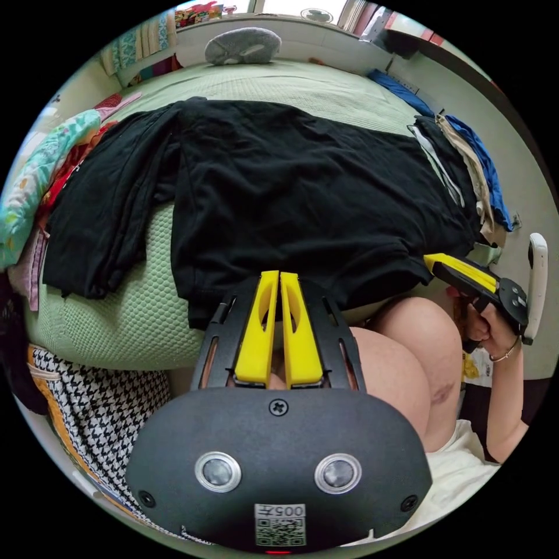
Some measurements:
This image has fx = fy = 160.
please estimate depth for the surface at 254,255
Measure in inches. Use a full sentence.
Looking through the camera, the surface at 254,255 is about 6.8 inches away.
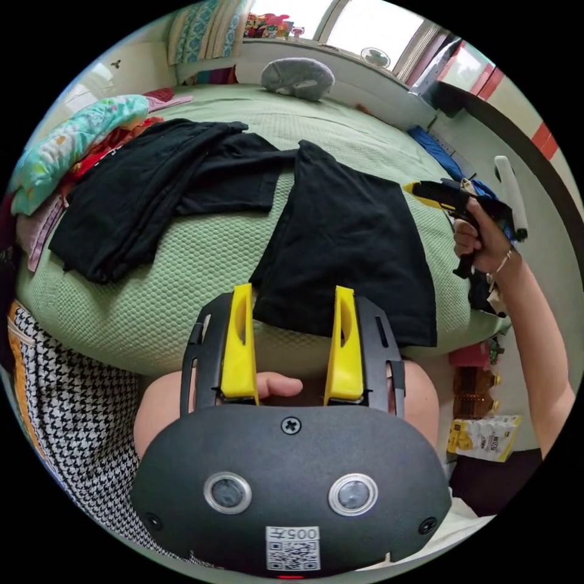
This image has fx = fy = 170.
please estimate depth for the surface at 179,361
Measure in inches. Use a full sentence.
Looking through the camera, the surface at 179,361 is about 6.9 inches away.
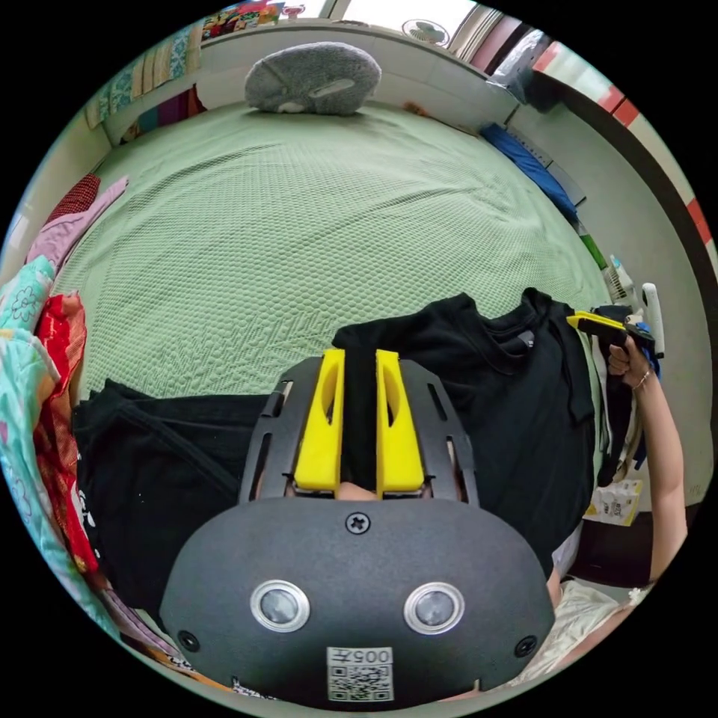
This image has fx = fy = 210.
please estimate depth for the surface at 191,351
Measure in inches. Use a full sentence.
Looking through the camera, the surface at 191,351 is about 6.5 inches away.
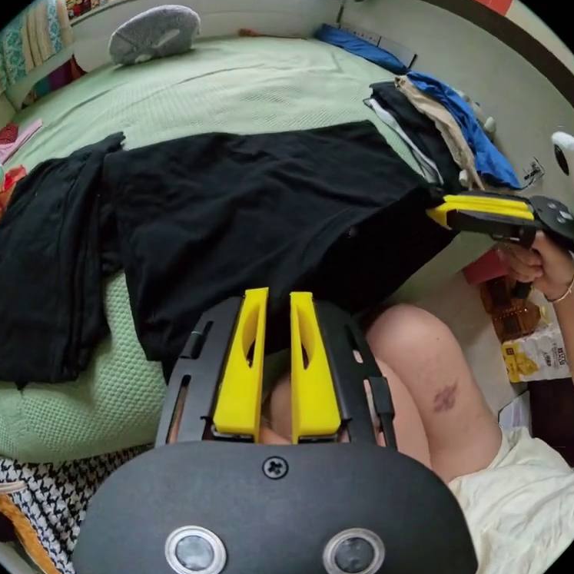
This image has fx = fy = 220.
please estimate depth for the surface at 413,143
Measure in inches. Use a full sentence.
Looking through the camera, the surface at 413,143 is about 15.8 inches away.
